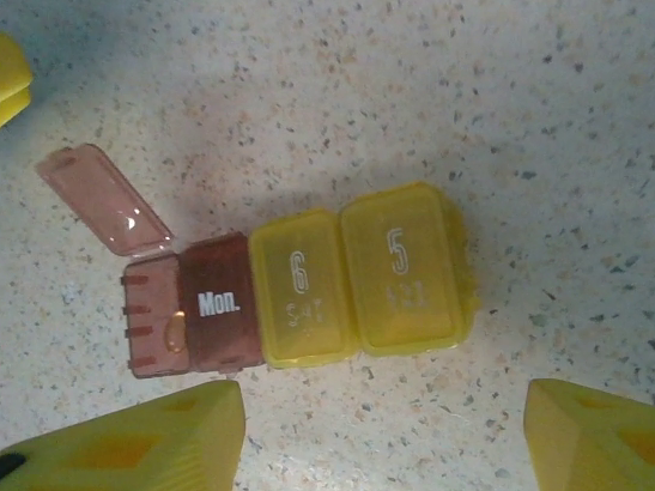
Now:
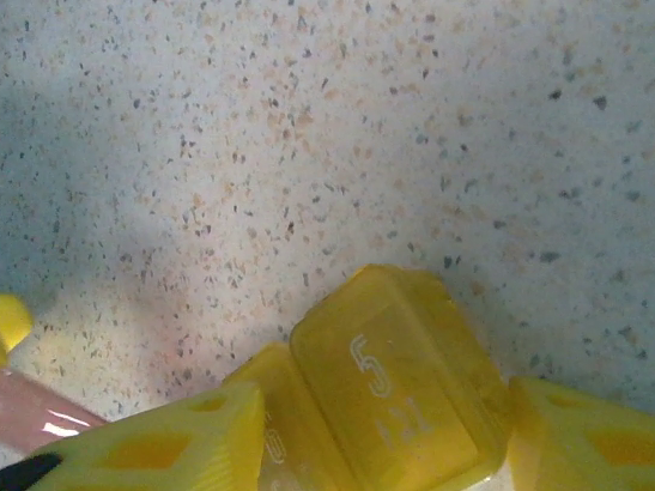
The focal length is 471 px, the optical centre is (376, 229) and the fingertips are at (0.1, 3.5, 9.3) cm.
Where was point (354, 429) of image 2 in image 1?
[368, 288]
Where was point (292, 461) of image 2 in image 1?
[311, 294]
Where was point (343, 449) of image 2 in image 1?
[354, 298]
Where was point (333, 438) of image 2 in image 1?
[349, 289]
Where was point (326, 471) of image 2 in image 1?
[335, 309]
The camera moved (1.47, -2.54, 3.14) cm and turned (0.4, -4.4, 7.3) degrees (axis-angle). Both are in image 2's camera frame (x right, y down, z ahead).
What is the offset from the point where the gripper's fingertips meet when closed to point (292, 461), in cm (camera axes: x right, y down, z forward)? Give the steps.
In image 1: (311, 294)
Lens distortion: small
With the camera's turn undone = (311, 294) rotated by (-0.4, 4.4, -7.3) degrees = (356, 302)
Shift in y = 302 − 461 = -159 px
Pixels from centre = 302 − 229 = 73 px
Depth = (focal length × move down − pixels from centre × move ahead) ÷ shift = (471 × (-2.54) − 73 × 3.14) ÷ (-159) = (-1196.34 − 229.22) ÷ (-159) = -1425.56 ÷ (-159) = 9.0 cm
Right of the camera = (x − centre x) × depth ÷ focal length = (292 − 376) × 9.0 ÷ 471 = -1.6 cm
Down from the camera = (y − centre y) × depth ÷ focal length = (461 − 229) × 9.0 ÷ 471 = 4.4 cm
From the fingertips = (right, down, depth) − fingertips = (-1.6, 4.4, 9.0) − (0.1, 3.5, 9.3) = (-1.7, 0.9, -0.3) cm
Between the fingers? yes
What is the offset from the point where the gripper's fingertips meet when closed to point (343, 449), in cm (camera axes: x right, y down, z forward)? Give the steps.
In image 1: (354, 298)
Lens distortion: small
With the camera's turn undone = (354, 298) rotated by (-0.4, 4.4, -7.3) degrees = (399, 301)
Shift in y = 301 − 449 = -148 px
Pixels from centre = 301 − 229 = 72 px
Depth = (focal length × move down − pixels from centre × move ahead) ÷ shift = (471 × (-2.54) − 72 × 3.14) ÷ (-148) = (-1196.34 − 226.08) ÷ (-148) = -1422.42 ÷ (-148) = 9.6 cm
Right of the camera = (x − centre x) × depth ÷ focal length = (343 − 376) × 9.6 ÷ 471 = -0.7 cm
Down from the camera = (y − centre y) × depth ÷ focal length = (449 − 229) × 9.6 ÷ 471 = 4.5 cm
From the fingertips = (right, down, depth) − fingertips = (-0.7, 4.5, 9.6) − (0.1, 3.5, 9.3) = (-0.8, 1.0, 0.3) cm
Between the fingers? maybe
